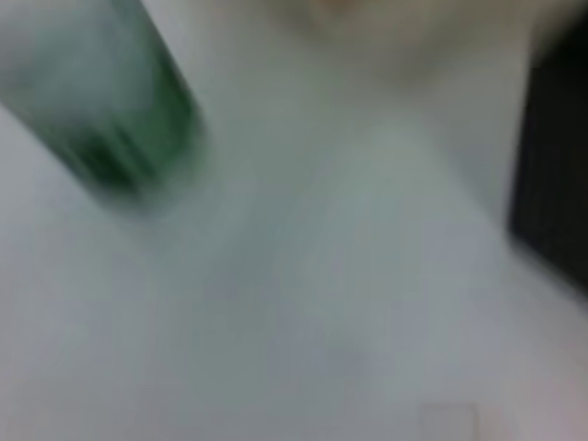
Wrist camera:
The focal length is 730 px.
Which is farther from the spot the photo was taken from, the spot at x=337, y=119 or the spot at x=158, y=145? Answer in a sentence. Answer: Depth comparison of the spot at x=337, y=119 and the spot at x=158, y=145: the farther is the spot at x=337, y=119.
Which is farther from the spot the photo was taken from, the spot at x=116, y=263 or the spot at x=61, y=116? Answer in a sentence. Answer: Depth comparison of the spot at x=116, y=263 and the spot at x=61, y=116: the farther is the spot at x=116, y=263.
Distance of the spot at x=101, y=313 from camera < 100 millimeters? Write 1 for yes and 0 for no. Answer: 0
